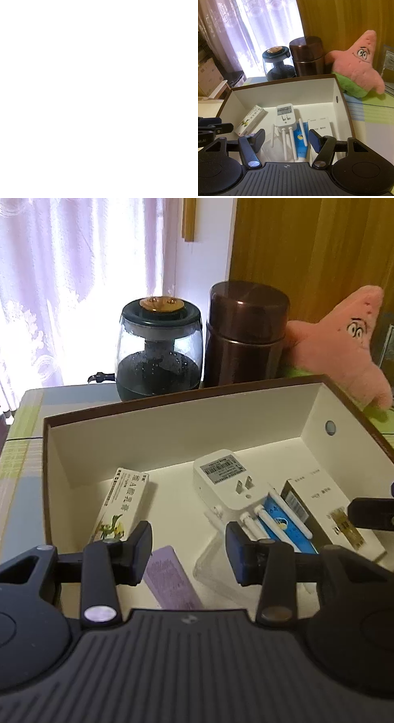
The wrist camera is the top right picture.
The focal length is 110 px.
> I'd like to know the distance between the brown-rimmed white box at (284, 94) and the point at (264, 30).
Roughly 47.8 in.
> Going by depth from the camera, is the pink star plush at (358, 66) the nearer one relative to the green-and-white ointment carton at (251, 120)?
Yes.
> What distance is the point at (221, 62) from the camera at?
The camera is 65.2 in from the point at (221, 62).
